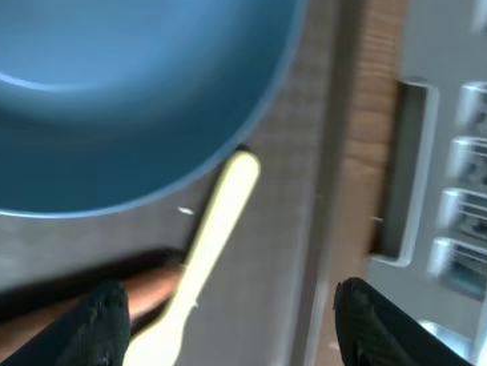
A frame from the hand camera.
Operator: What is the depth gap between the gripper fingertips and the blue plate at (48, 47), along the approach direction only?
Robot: 4.6 inches
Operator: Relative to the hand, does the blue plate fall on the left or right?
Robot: Left
